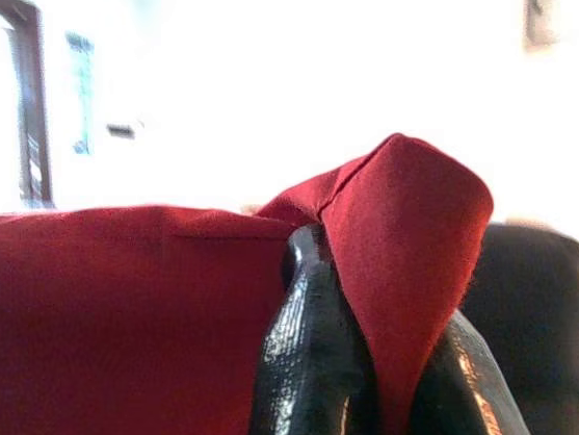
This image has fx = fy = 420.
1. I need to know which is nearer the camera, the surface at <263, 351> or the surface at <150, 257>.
The surface at <263, 351>.
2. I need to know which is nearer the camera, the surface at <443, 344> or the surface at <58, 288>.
The surface at <443, 344>.
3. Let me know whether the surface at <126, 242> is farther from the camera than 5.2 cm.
Yep.
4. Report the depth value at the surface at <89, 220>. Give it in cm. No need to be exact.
10 cm.
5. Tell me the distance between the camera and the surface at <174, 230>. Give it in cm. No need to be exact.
10 cm.
